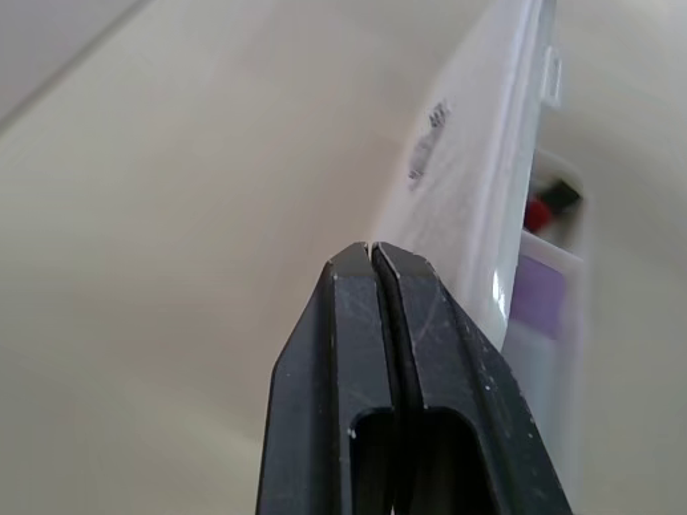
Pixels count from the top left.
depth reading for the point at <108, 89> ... 22.4 centimetres
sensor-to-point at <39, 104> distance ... 21.1 centimetres
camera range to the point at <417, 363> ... 6.5 centimetres
